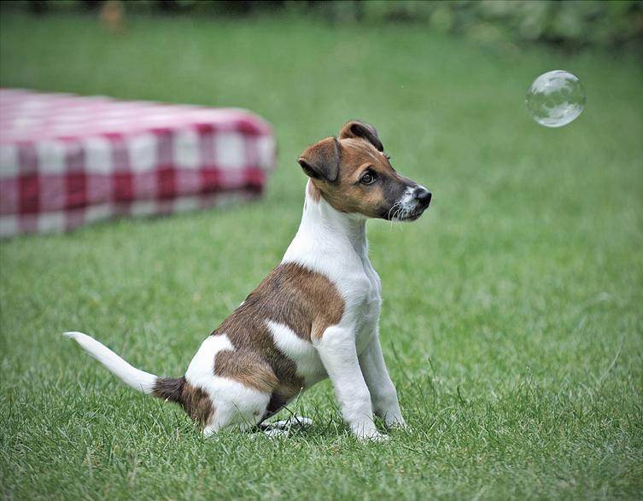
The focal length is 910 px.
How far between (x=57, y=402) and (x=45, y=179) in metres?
3.70

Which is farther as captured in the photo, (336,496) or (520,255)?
(520,255)

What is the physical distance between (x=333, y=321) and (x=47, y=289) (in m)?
3.22

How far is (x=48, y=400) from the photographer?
4094mm

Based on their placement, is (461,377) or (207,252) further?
(207,252)

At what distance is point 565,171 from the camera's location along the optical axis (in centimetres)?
980

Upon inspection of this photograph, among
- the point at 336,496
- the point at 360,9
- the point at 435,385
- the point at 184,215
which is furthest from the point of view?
the point at 360,9

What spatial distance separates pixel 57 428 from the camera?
371cm

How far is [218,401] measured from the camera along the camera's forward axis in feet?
11.4

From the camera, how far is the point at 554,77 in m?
4.32

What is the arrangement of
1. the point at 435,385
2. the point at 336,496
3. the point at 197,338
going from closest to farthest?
the point at 336,496, the point at 435,385, the point at 197,338

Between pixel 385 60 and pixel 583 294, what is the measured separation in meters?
9.58

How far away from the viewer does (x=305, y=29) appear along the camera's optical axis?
16.8 meters

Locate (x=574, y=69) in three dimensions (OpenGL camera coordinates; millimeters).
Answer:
(3879, 2779, -14000)

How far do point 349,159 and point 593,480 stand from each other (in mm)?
1436

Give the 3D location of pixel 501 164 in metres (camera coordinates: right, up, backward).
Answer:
(2.02, 0.97, -10.22)

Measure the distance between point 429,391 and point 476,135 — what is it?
7670mm

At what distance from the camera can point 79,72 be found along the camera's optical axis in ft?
48.4

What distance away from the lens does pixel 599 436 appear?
3.46 m

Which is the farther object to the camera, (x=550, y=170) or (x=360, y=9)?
(x=360, y=9)

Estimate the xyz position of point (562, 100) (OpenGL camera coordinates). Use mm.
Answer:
(1126, 703, -4266)

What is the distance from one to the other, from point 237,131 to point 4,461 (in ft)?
17.4

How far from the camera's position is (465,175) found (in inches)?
384
